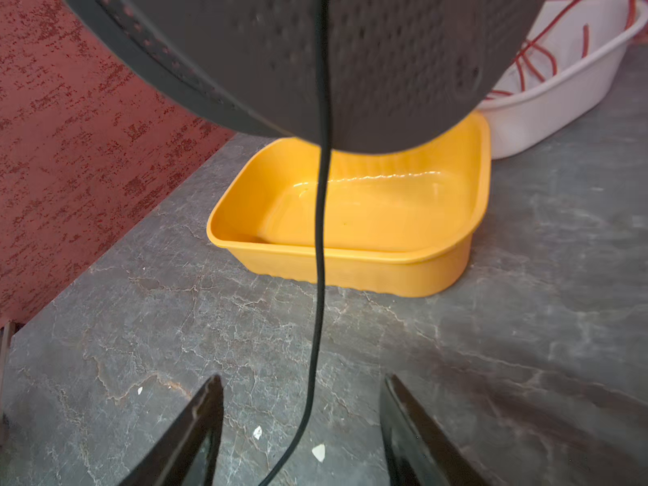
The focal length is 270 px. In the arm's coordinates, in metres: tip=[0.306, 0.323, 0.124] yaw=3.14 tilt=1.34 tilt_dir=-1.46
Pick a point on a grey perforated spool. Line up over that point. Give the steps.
Grey perforated spool: pixel (419, 56)
Going straight down, the gripper lands at: (372, 463)
Error right in the picture ≈ 0.071 m
Error up in the picture ≈ 0.062 m
Picture right, in the arm's axes = (cos(yaw), sin(yaw)) = (cos(3.14), sin(3.14)) = (-1.000, 0.002)
Picture up, in the arm's axes = (-sin(yaw), cos(yaw)) = (-0.002, -1.000)
Move = error right × picture right + error up × picture up = 0.071 × (-1.000, 0.002) + 0.062 × (-0.002, -1.000) = (-0.071, -0.062) m
Target = tip + move = (0.306, 0.323) + (-0.071, -0.062) = (0.235, 0.261) m
Length of the move = √((-0.071)² + (-0.062)²) = 0.094 m
Already lined up (within 0.02 m)? 0.094 ≥ 0.02, so no
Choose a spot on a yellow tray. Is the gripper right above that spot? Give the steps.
Yellow tray: pixel (405, 201)
Going straight down, the gripper lands at: (372, 463)
Error right in the picture ≈ 0.078 m
Error up in the picture ≈ 0.186 m
Picture right, in the arm's axes = (cos(yaw), sin(yaw)) = (cos(3.14), sin(3.14)) = (-1.000, 0.002)
Picture up, in the arm's axes = (-sin(yaw), cos(yaw)) = (-0.002, -1.000)
Move = error right × picture right + error up × picture up = 0.078 × (-1.000, 0.002) + 0.186 × (-0.002, -1.000) = (-0.078, -0.186) m
Target = tip + move = (0.306, 0.323) + (-0.078, -0.186) = (0.228, 0.137) m
Length of the move = √((-0.078)² + (-0.186)²) = 0.202 m
Lined up (within 0.02 m)? 0.202 ≥ 0.02, so no
